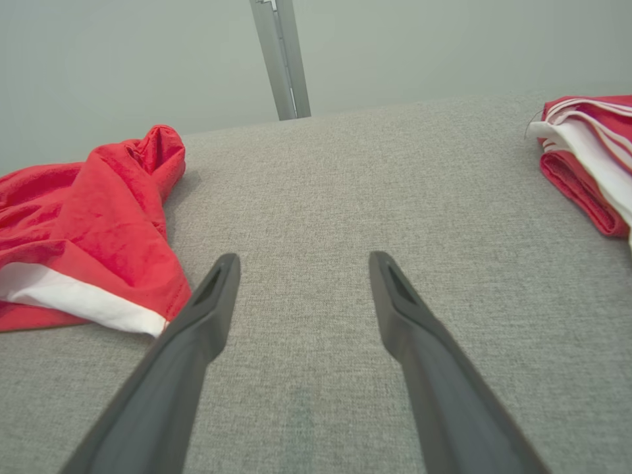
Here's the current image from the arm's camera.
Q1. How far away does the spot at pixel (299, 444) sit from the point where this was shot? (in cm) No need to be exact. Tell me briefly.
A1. Estimated at 13 cm.

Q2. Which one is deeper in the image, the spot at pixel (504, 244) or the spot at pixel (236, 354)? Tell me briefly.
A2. That's the spot at pixel (504, 244).

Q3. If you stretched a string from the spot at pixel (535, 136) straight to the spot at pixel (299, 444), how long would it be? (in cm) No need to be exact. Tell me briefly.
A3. They're about 25 cm apart.

